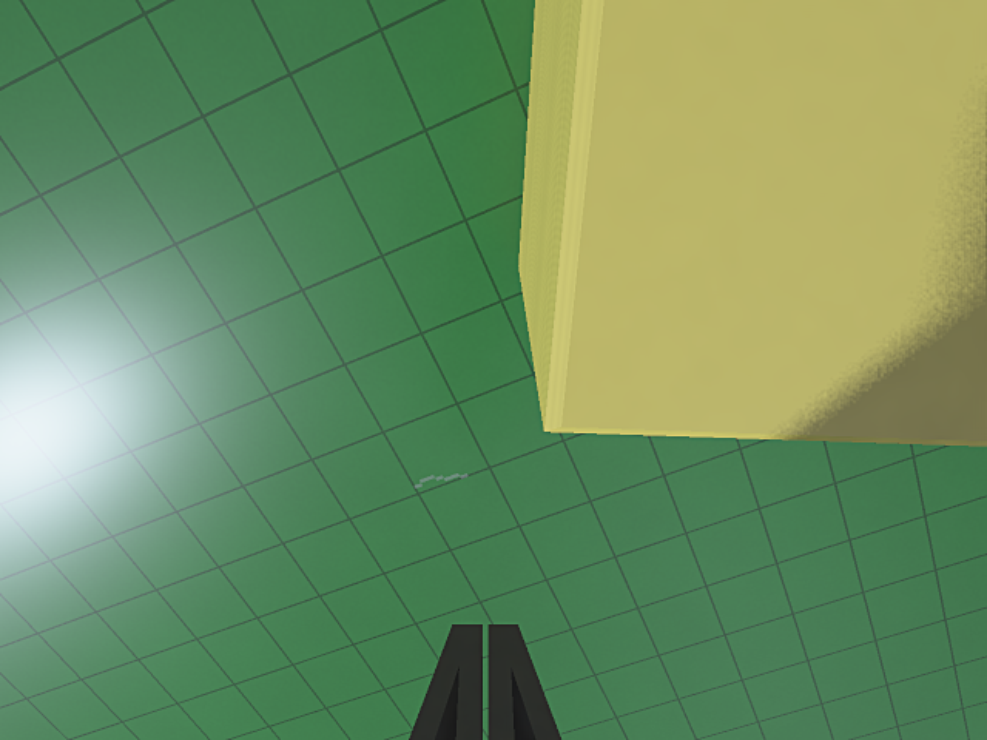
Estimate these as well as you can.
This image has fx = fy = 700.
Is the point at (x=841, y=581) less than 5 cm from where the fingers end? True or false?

false

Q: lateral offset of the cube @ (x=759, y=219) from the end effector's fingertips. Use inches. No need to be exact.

1 in to the right

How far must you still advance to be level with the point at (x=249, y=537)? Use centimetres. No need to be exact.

about 4 cm

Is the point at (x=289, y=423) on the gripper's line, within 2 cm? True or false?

false

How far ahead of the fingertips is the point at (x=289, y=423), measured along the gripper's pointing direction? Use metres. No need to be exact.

about 0.04 m

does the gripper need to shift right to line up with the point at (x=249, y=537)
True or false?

false

